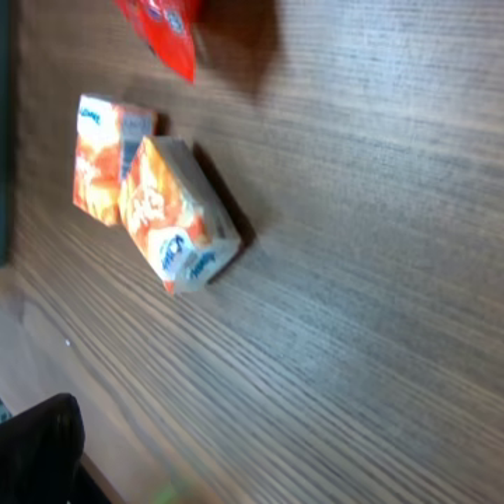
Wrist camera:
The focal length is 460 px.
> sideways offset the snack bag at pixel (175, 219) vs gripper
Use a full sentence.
Lining my fingers up with the snack bag at pixel (175, 219) takes a sideways move of 63 mm left.
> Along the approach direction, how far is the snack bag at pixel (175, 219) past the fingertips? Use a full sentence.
Projected onto the approach axis, the distance from the fingertips to the snack bag at pixel (175, 219) comes to 141 mm.
